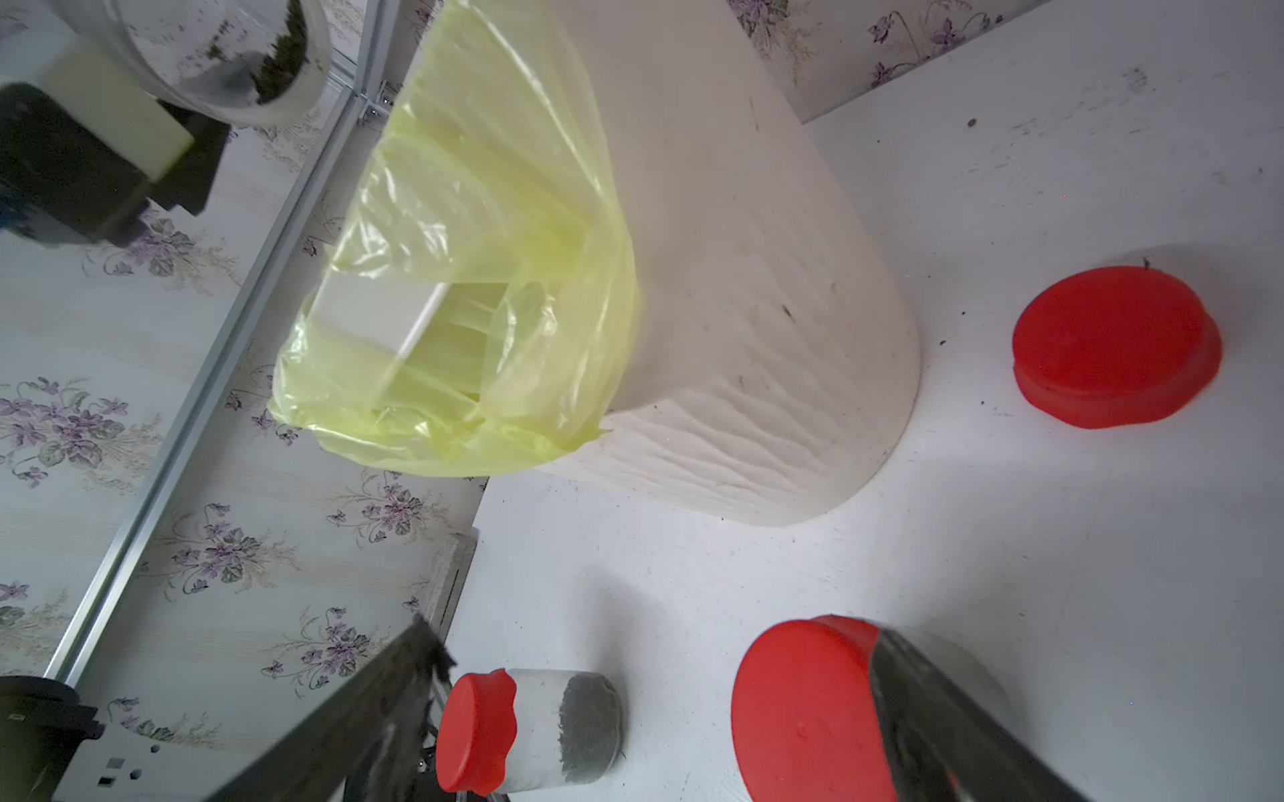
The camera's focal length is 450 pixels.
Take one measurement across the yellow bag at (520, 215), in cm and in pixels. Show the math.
Physical size ~ 12.7 cm
Opposite edges: (403, 471), (586, 74)
Size in the image = sqrt((586 - 403)**2 + (471 - 74)**2) = 437 px
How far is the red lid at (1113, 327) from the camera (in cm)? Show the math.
Physical size ~ 7.1 cm
Opposite edges: (1106, 267), (1126, 423)
Size in the image = sqrt((1126 - 1106)**2 + (423 - 267)**2) = 157 px
Depth = focal length * physical size / size in the image = 450 * 7.1 / 157 = 20.4 cm
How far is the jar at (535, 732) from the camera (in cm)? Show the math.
Physical size ~ 13.9 cm
Opposite edges: (439, 732), (622, 732)
Size in the image = 622 - 439 = 183 px
Depth = focal length * physical size / size in the image = 450 * 13.9 / 183 = 34.2 cm
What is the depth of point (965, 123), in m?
0.337
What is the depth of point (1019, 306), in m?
0.268
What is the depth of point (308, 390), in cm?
14.2
